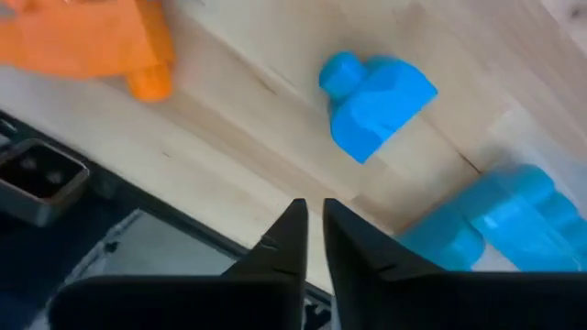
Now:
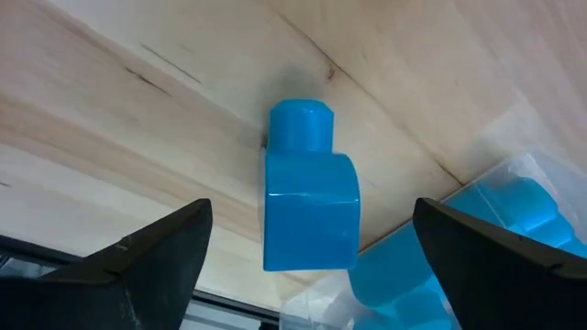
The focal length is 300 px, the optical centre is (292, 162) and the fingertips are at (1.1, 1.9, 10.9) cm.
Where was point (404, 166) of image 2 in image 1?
[432, 155]
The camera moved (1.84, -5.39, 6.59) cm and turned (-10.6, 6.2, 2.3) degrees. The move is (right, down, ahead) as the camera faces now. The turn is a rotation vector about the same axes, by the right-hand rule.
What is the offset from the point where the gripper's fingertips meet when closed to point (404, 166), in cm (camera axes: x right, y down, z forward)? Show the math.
Same point in image 1: (432, 155)
Lens distortion: small
Corrected for the turn = (432, 155) rotated by (10.6, -6.2, -2.3) degrees = (395, 95)
Shift in y = 95 - 166 = -71 px
Pixels from centre = 95 - 162 = -67 px
Depth = (focal length · move down - pixels from centre · move ahead) / shift = (300 · (-5.39) - (-67) · 6.59) / (-71) = (-1617 - (-441.53)) / (-71) = -1175.47 / (-71) = 16.6 cm
Right of the camera = (x - centre x) · depth / focal length = (404 - 292) · 16.6 / 300 = 6.2 cm
Down from the camera = (y - centre y) · depth / focal length = (166 - 162) · 16.6 / 300 = 0.2 cm
From the fingertips = (right, down, depth) - fingertips = (6.2, 0.2, 16.6) - (1.1, 1.9, 10.9) = (5.1, -1.7, 5.7) cm
Between the fingers? no
